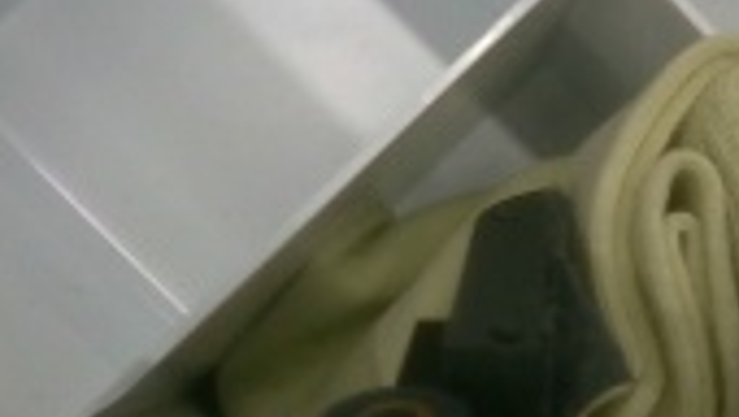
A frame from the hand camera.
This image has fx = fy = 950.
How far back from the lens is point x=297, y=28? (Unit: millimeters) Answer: 155
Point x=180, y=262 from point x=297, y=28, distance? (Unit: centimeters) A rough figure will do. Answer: 4
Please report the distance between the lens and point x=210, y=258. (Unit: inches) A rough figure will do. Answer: 6
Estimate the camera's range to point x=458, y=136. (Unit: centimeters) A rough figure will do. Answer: 14
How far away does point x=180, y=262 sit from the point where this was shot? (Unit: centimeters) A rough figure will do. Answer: 15
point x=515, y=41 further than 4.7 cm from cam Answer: Yep
